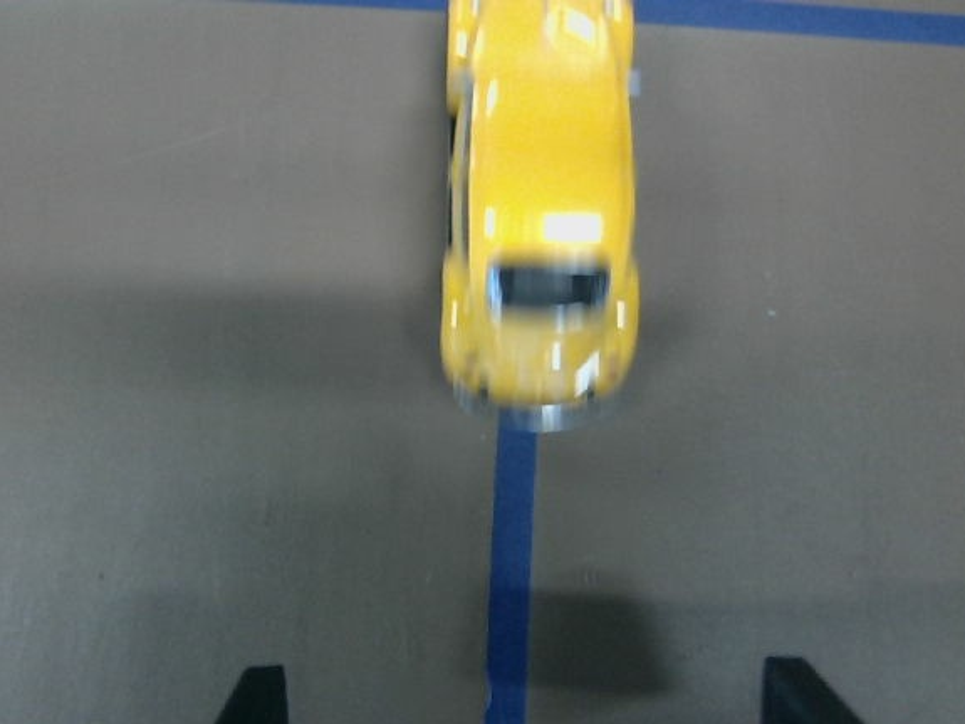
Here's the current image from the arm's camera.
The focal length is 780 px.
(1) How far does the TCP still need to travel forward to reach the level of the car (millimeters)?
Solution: 40
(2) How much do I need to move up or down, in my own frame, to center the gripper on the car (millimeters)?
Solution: up by 127
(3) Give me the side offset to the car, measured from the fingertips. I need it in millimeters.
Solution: right by 3
